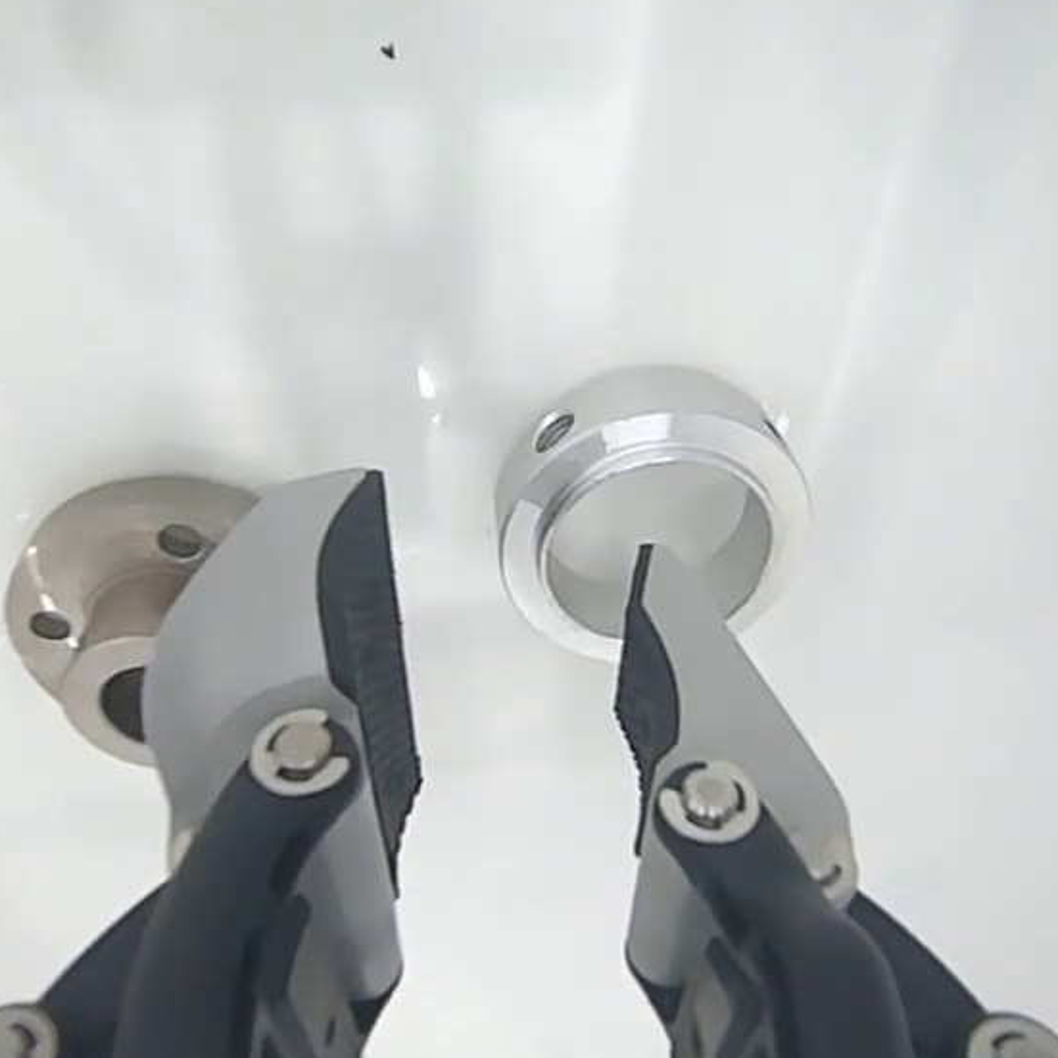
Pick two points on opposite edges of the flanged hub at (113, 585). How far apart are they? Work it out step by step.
Physical span: about 4.0 cm
Endpoints: (63, 710), (158, 475)
Span in the image = sqrt((158 - 63)^2 + (710 - 475)^2) = 253 px
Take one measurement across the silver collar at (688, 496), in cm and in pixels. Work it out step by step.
Physical span: about 4.8 cm
Endpoints: (496, 538), (804, 472)
Span in the image = sqrt((804 - 496)^2 + (538 - 472)^2) = 315 px
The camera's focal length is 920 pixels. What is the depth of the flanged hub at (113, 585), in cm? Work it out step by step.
Distance from the camera = focal length * physical span / span in the image = 920 * 4.0 / 253 = 14.5 cm
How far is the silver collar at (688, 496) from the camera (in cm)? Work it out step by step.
Distance from the camera = focal length * physical span / span in the image = 920 * 4.8 / 315 = 14.0 cm
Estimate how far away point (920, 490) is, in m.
0.16
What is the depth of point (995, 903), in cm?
25.2
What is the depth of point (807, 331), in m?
0.14
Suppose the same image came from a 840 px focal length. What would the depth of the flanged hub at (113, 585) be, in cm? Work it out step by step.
Distance from the camera = focal length * physical span / span in the image = 840 * 4.0 / 253 = 13.3 cm
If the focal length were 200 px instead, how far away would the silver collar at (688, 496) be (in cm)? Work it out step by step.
Distance from the camera = focal length * physical span / span in the image = 200 * 4.8 / 315 = 3.0 cm
